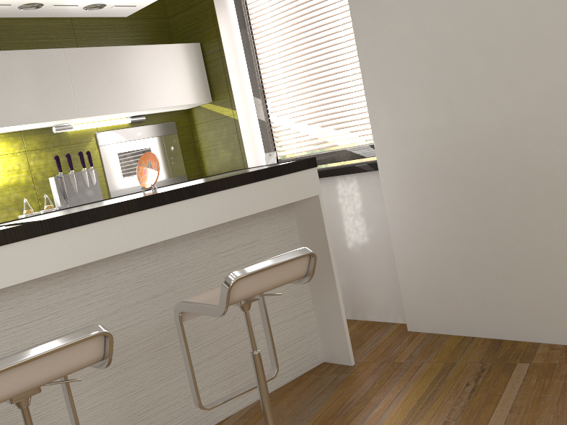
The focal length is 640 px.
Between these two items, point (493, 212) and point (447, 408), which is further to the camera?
point (493, 212)

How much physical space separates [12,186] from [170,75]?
129 centimetres

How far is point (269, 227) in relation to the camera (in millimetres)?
3334

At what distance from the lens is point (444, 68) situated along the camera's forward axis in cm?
324

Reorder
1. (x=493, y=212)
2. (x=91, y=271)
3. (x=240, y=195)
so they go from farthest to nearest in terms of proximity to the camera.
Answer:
(x=493, y=212), (x=240, y=195), (x=91, y=271)

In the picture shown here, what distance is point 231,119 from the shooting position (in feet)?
15.3

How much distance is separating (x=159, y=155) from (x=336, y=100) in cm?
143

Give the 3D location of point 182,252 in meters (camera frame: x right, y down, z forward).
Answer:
(-0.46, 0.18, 2.95)

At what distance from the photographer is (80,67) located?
404cm

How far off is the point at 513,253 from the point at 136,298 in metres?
1.85

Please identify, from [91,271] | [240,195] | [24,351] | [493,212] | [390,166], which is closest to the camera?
[24,351]

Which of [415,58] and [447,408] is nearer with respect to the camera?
[447,408]

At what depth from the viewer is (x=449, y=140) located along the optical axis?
3307mm

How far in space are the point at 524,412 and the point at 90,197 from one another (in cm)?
295

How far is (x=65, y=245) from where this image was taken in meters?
2.36

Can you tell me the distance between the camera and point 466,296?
11.3ft

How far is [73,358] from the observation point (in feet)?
5.68

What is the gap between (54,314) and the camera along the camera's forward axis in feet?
8.29

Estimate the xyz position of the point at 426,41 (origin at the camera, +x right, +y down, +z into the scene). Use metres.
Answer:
(0.74, -0.88, 3.28)

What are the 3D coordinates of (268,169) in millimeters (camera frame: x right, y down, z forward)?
(-72, -205, 3066)

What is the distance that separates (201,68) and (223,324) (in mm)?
2277

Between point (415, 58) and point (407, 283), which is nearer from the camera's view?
point (415, 58)

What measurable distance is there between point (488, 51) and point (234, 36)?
6.97 ft
